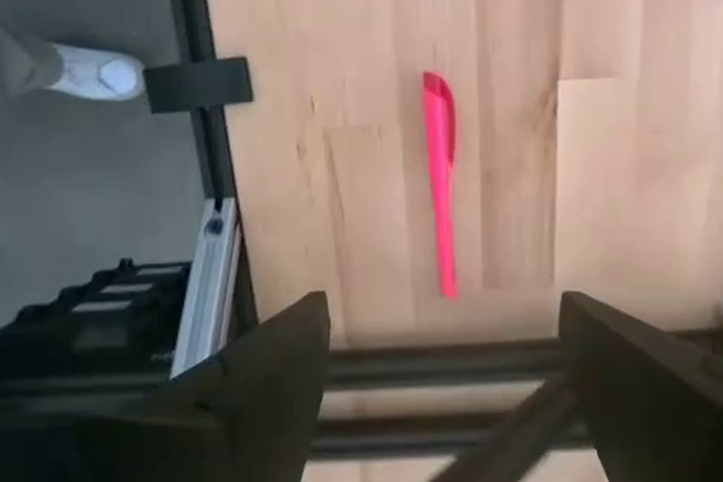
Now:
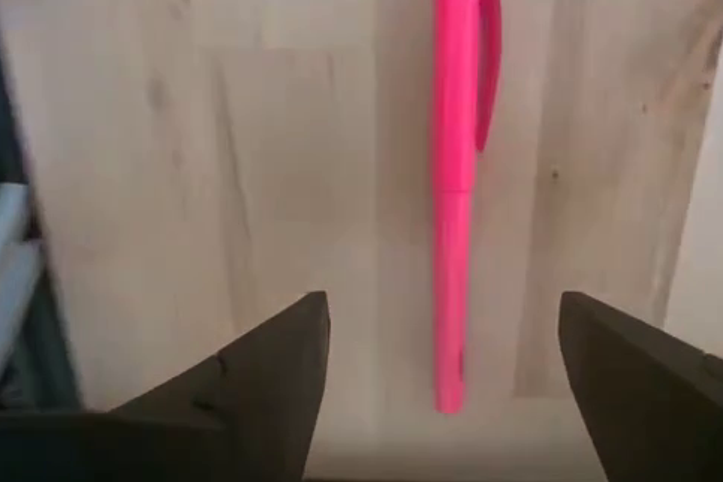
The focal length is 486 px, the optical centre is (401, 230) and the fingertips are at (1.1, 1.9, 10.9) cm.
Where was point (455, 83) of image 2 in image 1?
[437, 136]
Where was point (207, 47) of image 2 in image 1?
[322, 127]
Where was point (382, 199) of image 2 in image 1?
[408, 193]
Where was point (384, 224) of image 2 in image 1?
[409, 207]
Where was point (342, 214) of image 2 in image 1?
[388, 202]
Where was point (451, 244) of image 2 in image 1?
[443, 211]
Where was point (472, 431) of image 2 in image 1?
[464, 310]
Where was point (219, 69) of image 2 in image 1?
[328, 137]
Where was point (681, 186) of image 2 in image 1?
[550, 174]
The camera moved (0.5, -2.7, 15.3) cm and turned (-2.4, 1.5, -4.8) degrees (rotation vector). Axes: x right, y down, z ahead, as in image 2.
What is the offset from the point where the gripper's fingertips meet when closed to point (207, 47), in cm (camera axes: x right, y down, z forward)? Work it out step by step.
In image 1: (322, 127)
Lens distortion: small
With the camera's turn undone = (322, 127) rotated by (2.4, -1.5, 4.8) degrees = (318, 98)
Shift in x = 318 - 207 = 111 px
Pixels from centre = 318 - 401 = -83 px
Depth = (focal length × move right - pixels from centre × move ahead) / shift = (486 × 0.5 - (-83) × 15.3) / 111 = (243 - (-1269.9)) / 111 = 1512.9 / 111 = 13.6 cm
Right of the camera = (x - centre x) × depth / focal length = (207 - 401) × 13.6 / 486 = -5.4 cm
Down from the camera = (y - centre y) × depth / focal length = (47 - 230) × 13.6 / 486 = -5.1 cm
Offset = (right, down, depth) - fingertips = (-5.4, -5.1, 13.6) - (1.1, 1.9, 10.9) = (-6.5, -7.0, 2.7) cm
Would closing now pinch that exact spot? no
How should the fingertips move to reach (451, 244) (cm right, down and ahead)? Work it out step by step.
In image 1: (443, 211)
Lens distortion: small
With the camera's turn undone = (443, 211) rotated by (2.4, -1.5, 4.8) degrees = (433, 194)
Shift in y = 194 - 244 = -50 px
Pixels from centre = 194 - 230 = -36 px
Depth = (focal length × move down - pixels from centre × move ahead) / shift = (486 × (-2.7) - (-36) × 15.3) / (-50) = (-1312.2 - (-550.8)) / (-50) = -761.4 / (-50) = 15.2 cm
Right of the camera = (x - centre x) × depth / focal length = (451 - 401) × 15.2 / 486 = 1.6 cm
Down from the camera = (y - centre y) × depth / focal length = (244 - 230) × 15.2 / 486 = 0.4 cm
Offset = (right, down, depth) - fingertips = (1.6, 0.4, 15.2) - (1.1, 1.9, 10.9) = (0.5, -1.5, 4.3) cm
Would closing now pinch that exact spot? no
